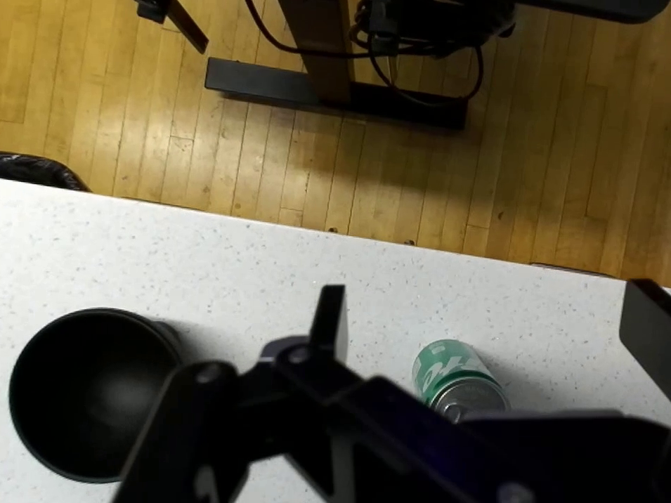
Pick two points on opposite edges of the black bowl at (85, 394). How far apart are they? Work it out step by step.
Physical span ~ 11.3 cm
Opposite edges: (42, 464), (128, 312)
Span in the image = sqrt((128 - 42)**2 + (464 - 312)**2) = 175 px
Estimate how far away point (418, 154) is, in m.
1.271
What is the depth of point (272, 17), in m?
1.252
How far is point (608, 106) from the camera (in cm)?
127.4
